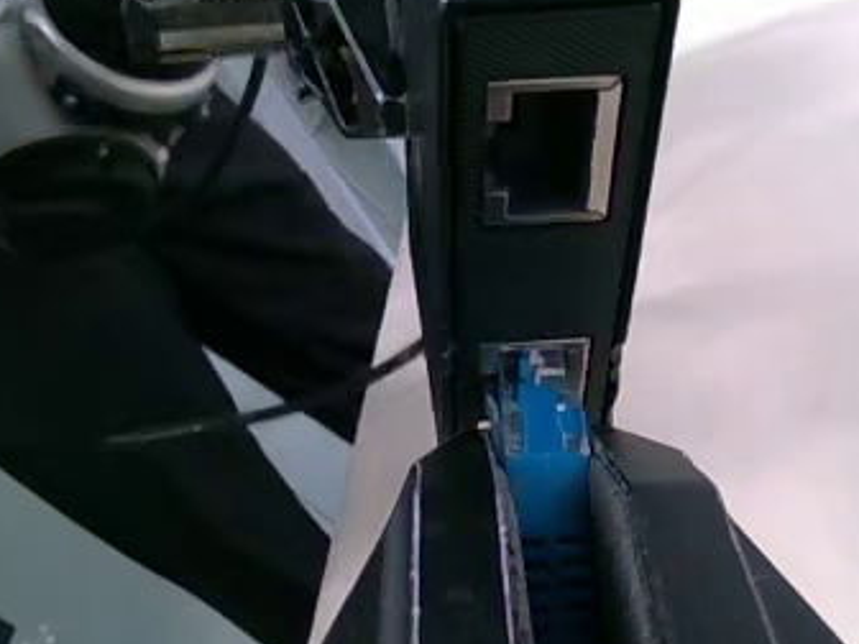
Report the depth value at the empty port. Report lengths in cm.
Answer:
~8.6 centimetres
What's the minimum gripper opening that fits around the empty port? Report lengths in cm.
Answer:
~1.1 centimetres
